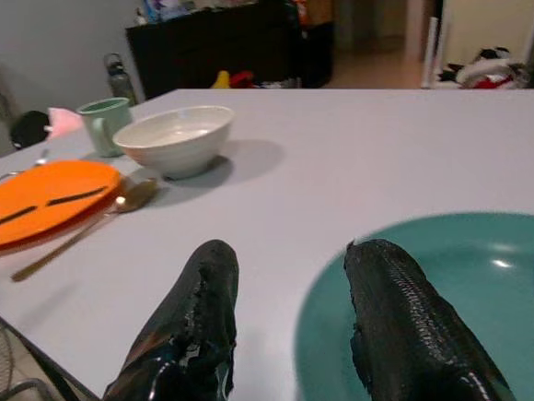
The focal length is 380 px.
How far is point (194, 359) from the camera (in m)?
0.062
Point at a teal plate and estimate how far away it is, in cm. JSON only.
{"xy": [478, 257], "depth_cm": 25.8}
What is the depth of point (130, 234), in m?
0.395
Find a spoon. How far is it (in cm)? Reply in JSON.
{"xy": [142, 193], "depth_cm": 44.9}
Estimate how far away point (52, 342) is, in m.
0.282
